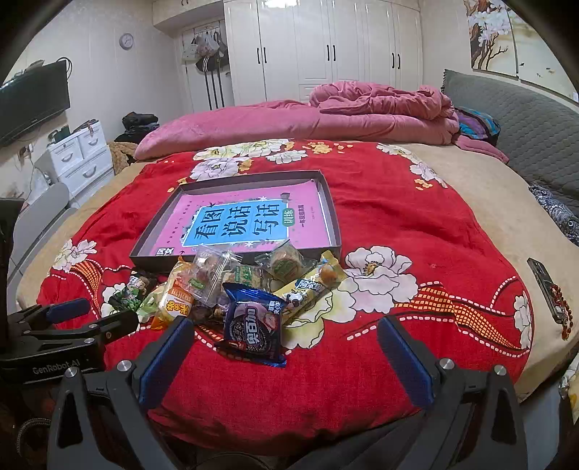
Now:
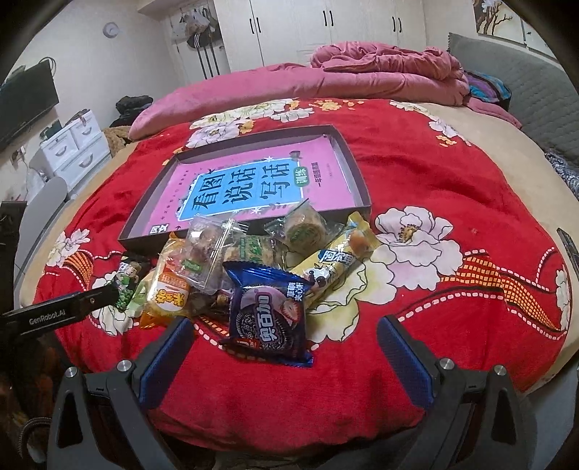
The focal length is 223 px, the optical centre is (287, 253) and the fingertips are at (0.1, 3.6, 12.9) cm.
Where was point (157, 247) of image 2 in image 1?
[162, 266]
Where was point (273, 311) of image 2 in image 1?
[257, 321]
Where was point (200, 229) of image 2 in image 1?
[205, 256]
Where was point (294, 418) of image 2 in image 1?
[269, 410]
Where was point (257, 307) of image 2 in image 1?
[246, 317]
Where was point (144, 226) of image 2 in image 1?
[151, 247]
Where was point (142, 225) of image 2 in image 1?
[150, 246]
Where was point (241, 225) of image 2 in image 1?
[237, 256]
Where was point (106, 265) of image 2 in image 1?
[115, 276]
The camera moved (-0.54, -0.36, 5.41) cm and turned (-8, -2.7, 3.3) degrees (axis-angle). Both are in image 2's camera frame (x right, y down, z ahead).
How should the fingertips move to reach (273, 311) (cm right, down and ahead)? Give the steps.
Match in image 1: (257, 321)
Lens distortion: too large to triangulate
Depth by eye ~ 13.8 cm
Right of the camera = (x - centre x) * depth / focal length = (273 - 287) * 13.8 / 223 = -0.9 cm
Down from the camera = (y - centre y) * depth / focal length = (311 - 253) * 13.8 / 223 = 3.6 cm
From the fingertips = (right, down, depth) - fingertips = (-0.9, 3.6, 13.8) - (0.1, 3.6, 12.9) = (-1.0, 0.0, 0.9) cm
Is that point where the fingertips would close? maybe
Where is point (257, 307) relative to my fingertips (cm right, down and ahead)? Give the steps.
Match in image 1: (246, 317)
Lens distortion: too large to triangulate
Depth by eye ~ 13.9 cm
Right of the camera = (x - centre x) * depth / focal length = (257 - 287) * 13.9 / 223 = -1.9 cm
Down from the camera = (y - centre y) * depth / focal length = (307 - 253) * 13.9 / 223 = 3.4 cm
From the fingertips = (right, down, depth) - fingertips = (-1.9, 3.4, 13.9) - (0.1, 3.6, 12.9) = (-2.0, -0.2, 1.0) cm
Is that point where the fingertips would close? maybe
